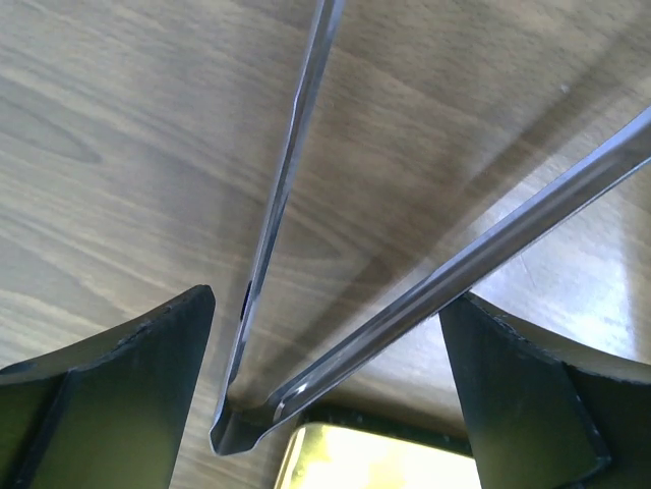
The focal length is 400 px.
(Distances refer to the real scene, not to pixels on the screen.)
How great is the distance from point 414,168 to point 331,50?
0.149 feet

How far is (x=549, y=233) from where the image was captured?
137 mm

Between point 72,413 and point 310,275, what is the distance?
97 millimetres

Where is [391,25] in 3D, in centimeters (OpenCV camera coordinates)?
(1.8, -6.5, 11.6)

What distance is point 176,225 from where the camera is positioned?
0.505 feet

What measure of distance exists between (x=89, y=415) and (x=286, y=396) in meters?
0.12

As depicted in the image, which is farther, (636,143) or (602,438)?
(636,143)

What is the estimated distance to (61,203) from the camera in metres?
0.16

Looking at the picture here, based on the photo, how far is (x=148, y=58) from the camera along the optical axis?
0.13 meters

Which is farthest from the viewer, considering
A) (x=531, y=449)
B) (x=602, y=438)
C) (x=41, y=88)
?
(x=41, y=88)

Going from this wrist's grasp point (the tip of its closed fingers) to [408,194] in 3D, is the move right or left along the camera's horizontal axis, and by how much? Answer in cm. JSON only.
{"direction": "right", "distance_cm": 2.9}

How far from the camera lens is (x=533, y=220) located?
0.426 ft

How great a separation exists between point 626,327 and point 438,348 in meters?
0.07

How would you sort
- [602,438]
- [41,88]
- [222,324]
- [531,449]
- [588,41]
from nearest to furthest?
1. [602,438]
2. [531,449]
3. [588,41]
4. [41,88]
5. [222,324]

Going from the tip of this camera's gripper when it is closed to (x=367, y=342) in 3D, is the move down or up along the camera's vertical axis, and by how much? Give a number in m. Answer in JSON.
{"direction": "down", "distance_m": 0.020}

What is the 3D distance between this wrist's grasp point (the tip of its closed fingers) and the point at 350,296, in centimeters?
1.4

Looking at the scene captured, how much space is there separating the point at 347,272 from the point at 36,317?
15.0 centimetres

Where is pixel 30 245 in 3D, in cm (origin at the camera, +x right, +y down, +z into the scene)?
(-12.7, -0.1, 16.6)

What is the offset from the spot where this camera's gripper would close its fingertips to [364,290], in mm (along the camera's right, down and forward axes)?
(16, -1, 7)

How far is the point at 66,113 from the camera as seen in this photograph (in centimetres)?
13.9

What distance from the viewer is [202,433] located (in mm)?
207

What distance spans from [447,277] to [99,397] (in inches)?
4.37

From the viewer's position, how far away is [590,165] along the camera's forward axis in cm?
12.3

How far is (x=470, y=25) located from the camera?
0.11 m

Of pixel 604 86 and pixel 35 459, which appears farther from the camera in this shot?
pixel 604 86

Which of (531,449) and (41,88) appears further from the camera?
(41,88)

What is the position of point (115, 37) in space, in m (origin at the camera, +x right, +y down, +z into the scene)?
(-0.069, -0.068, 0.126)
